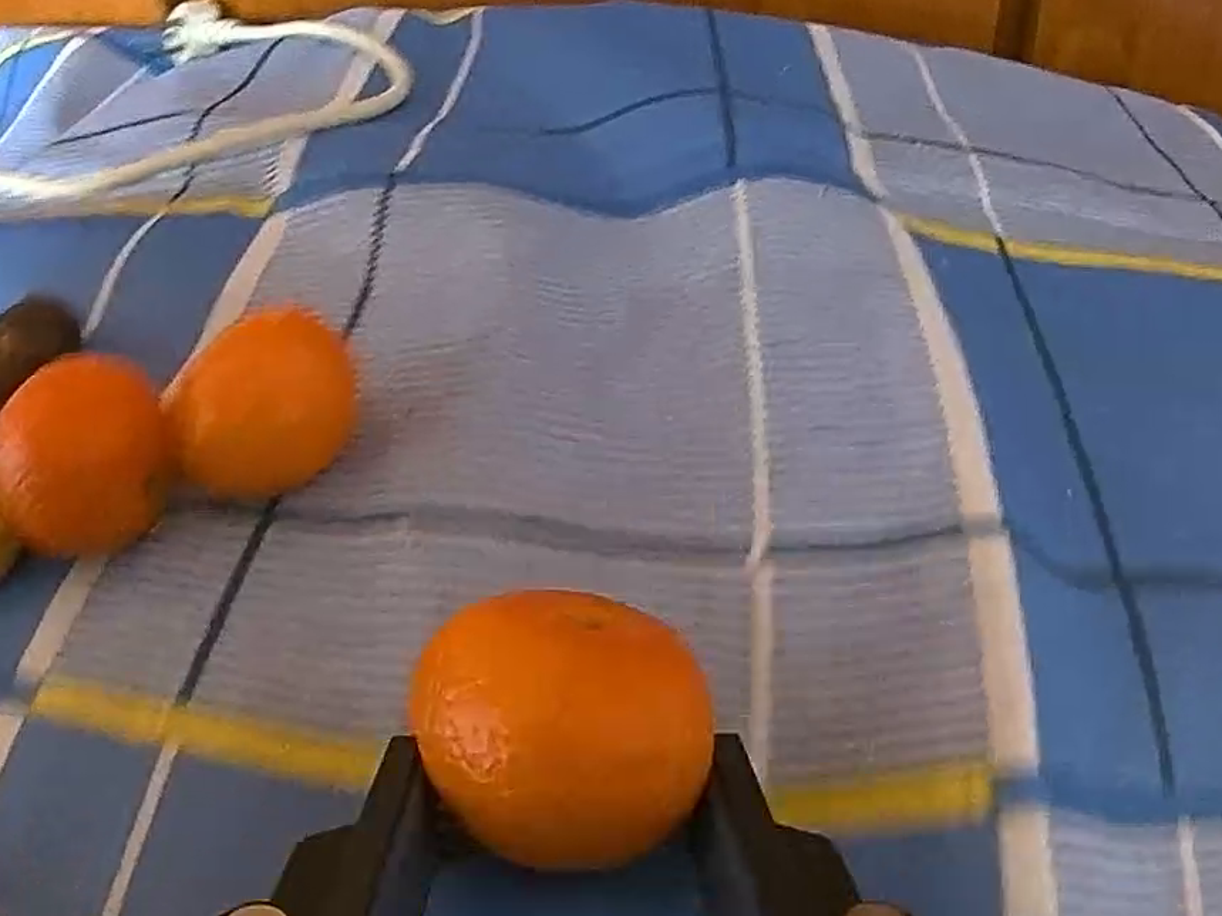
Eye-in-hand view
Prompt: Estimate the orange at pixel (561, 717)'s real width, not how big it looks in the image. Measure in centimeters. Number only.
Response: 3.8

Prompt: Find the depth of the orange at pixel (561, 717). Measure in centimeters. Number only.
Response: 10.0

